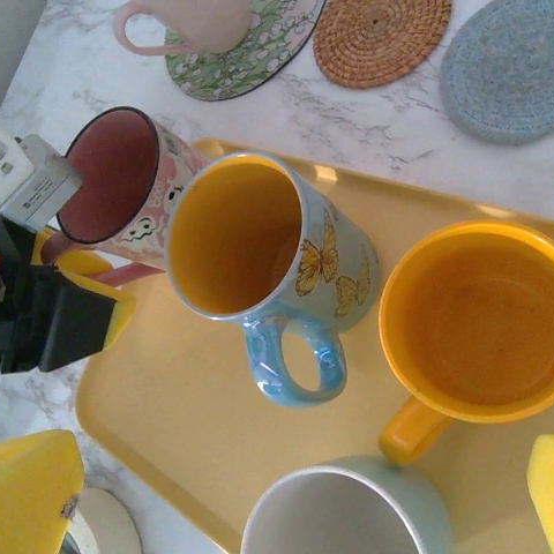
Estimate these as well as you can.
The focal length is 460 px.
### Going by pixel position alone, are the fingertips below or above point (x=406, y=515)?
above

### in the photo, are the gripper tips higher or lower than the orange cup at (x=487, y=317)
lower

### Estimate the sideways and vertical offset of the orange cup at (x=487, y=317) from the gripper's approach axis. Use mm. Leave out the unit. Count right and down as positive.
[105, 57]

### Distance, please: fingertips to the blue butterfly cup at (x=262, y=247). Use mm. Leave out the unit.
228

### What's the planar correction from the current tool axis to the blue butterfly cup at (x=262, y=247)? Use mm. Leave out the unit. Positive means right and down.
[-30, 38]

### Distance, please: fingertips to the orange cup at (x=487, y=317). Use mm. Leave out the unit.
199

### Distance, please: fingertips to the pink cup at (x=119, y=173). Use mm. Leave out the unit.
265

